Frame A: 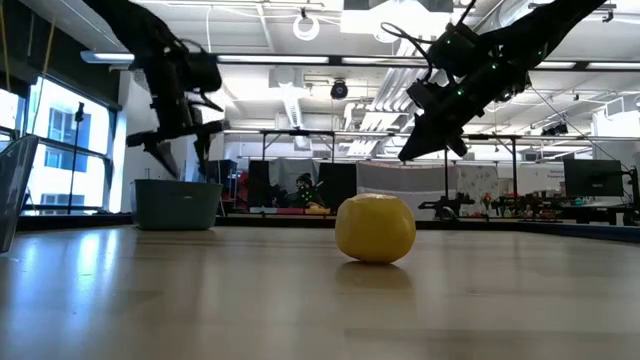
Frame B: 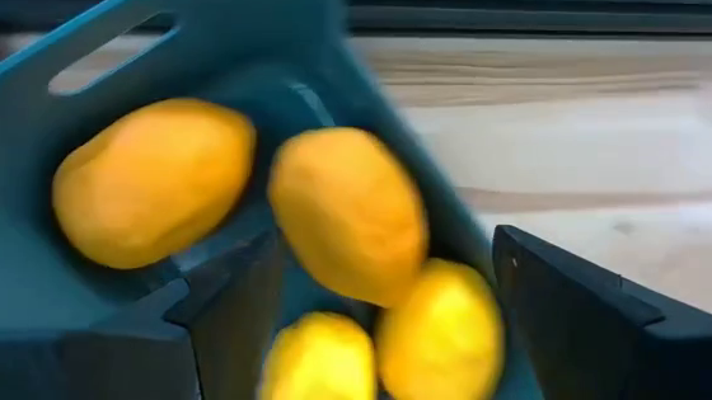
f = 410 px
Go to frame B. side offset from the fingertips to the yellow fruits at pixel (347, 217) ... 0.5 inches to the left
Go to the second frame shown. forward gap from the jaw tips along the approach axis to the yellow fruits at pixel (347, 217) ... 1.5 inches
